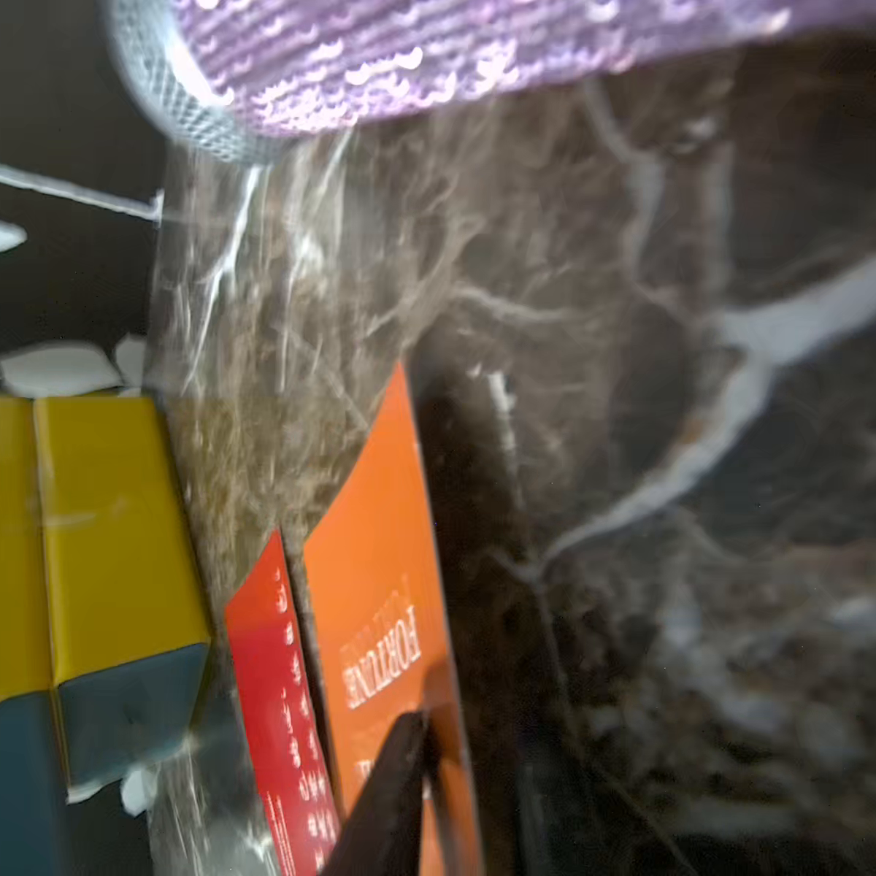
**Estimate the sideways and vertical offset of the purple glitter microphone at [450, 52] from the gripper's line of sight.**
0.2 centimeters to the left / 10.5 centimeters up

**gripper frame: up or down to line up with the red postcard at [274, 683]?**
down

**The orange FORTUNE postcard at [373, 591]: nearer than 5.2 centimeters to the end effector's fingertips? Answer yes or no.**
yes

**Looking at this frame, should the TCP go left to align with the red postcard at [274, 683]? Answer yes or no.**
yes

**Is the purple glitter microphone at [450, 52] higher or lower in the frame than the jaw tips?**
higher

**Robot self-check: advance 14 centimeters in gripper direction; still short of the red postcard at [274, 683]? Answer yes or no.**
no

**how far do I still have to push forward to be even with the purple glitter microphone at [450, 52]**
about 2.8 centimeters

